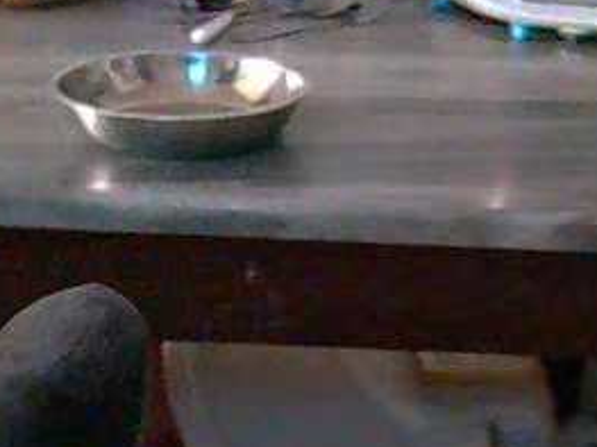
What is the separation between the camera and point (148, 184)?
44.4 cm

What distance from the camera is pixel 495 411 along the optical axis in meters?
0.978

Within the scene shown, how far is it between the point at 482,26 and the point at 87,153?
0.452 metres

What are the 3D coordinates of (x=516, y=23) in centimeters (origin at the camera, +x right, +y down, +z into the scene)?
(18.5, -16.9, 77.9)

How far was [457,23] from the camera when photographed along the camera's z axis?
32.32 inches

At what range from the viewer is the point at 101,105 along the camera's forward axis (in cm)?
53.0

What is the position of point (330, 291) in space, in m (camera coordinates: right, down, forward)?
(0.017, 0.035, 0.464)

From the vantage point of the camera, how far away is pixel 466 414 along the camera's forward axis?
96.4 cm

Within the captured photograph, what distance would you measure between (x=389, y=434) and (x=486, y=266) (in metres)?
0.525

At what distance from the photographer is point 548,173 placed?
475 mm

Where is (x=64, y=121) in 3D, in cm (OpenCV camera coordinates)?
(-12.8, -5.6, 52.8)

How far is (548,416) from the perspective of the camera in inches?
38.72

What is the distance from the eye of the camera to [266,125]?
483mm

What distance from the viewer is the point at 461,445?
3.020ft

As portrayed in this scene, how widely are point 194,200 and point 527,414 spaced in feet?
2.177
